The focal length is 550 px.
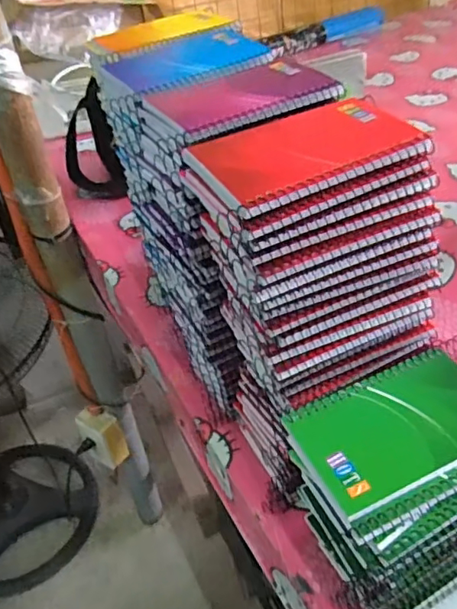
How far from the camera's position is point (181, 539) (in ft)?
4.337

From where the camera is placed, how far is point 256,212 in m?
0.301

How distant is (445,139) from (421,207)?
0.699 m

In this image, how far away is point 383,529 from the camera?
0.983ft

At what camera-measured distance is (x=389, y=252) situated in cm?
36.0

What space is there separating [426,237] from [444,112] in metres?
0.804

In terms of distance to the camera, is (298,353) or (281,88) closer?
(298,353)

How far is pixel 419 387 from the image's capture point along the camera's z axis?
0.365 meters

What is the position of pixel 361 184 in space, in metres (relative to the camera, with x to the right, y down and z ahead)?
(0.079, -0.071, 0.326)

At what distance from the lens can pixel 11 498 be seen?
4.462ft

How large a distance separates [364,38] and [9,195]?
1038mm

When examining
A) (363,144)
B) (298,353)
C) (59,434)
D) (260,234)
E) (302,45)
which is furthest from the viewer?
(59,434)

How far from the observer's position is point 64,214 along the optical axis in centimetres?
81.5

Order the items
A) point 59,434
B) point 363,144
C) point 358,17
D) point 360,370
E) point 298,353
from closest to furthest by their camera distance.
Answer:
point 363,144 → point 298,353 → point 360,370 → point 358,17 → point 59,434

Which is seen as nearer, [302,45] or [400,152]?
[400,152]

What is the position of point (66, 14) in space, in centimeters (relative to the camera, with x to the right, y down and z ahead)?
(-28.4, -50.9, 99.4)

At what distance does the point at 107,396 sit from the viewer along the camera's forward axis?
1.058 metres

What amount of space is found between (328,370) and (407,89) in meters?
0.949

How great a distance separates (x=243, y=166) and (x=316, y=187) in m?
0.046

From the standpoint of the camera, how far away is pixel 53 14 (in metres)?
0.986

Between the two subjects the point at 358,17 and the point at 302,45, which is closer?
the point at 302,45

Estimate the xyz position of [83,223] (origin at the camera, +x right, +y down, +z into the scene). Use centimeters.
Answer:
(-21.8, -12.2, 83.8)

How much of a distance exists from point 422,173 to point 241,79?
0.180 m
